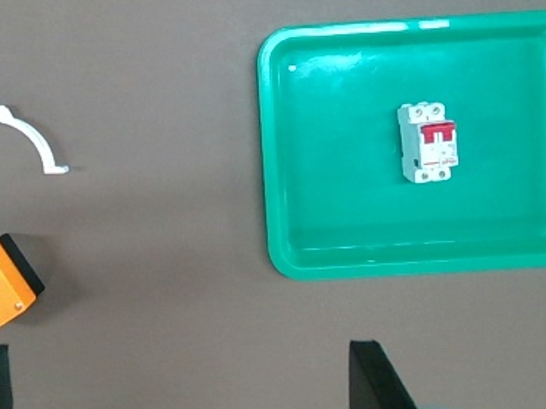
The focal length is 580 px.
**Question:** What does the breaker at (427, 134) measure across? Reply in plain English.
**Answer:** Close to 56 mm.

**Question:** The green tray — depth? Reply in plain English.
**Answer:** Roughly 605 mm.

